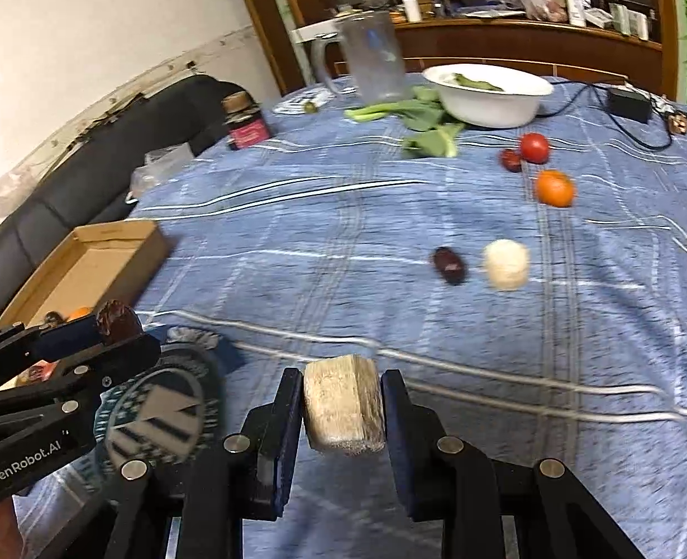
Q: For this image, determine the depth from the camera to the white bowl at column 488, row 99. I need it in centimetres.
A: In camera coordinates, the white bowl at column 488, row 99 has a depth of 29.2cm.
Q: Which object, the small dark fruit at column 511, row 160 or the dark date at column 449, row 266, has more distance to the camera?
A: Of the small dark fruit at column 511, row 160 and the dark date at column 449, row 266, the camera is farther from the small dark fruit.
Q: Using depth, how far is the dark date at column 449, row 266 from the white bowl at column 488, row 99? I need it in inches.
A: The Euclidean distance from the dark date at column 449, row 266 to the white bowl at column 488, row 99 measures 8.6in.
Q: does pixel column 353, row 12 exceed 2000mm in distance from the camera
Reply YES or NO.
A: NO.
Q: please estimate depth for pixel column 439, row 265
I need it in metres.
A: The distance from the camera to pixel column 439, row 265 is 0.200m.
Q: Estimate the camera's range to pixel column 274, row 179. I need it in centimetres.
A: Pixel column 274, row 179 is at a depth of 32.4cm.
